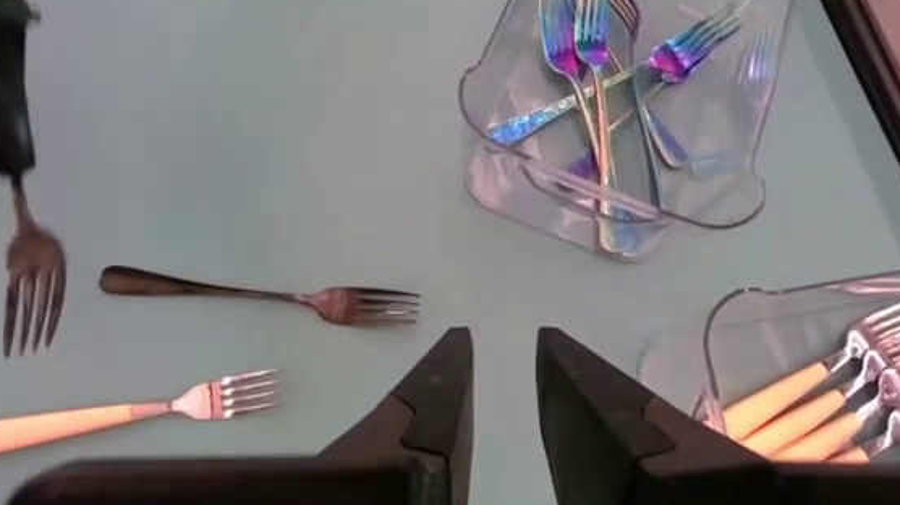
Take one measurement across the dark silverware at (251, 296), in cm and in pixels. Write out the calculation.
True span ≈ 20.6 cm
Edges: (99, 284), (416, 311)
Apparent span = √((416 − 99)² + (311 − 284)²) = 318 px
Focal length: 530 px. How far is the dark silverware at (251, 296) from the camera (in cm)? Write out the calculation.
Depth = focal length × true span ÷ apparent span = 530 × 20.6 ÷ 318 = 34.3 cm
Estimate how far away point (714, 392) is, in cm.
33.9
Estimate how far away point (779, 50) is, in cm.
41.9
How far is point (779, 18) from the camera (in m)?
0.428
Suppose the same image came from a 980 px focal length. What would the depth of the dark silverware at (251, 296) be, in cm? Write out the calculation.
Depth = focal length × true span ÷ apparent span = 980 × 20.6 ÷ 318 = 63.5 cm
